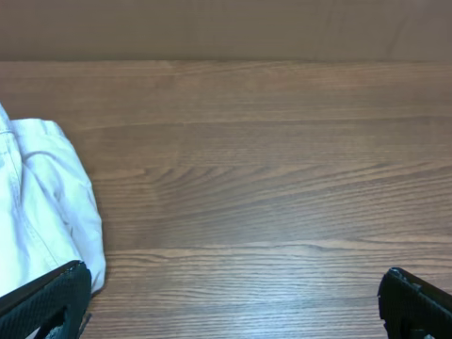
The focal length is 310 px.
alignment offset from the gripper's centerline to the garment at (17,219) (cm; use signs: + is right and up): (-23, -11)
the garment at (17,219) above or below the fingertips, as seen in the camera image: above
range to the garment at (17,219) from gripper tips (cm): 31
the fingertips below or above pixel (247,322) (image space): above
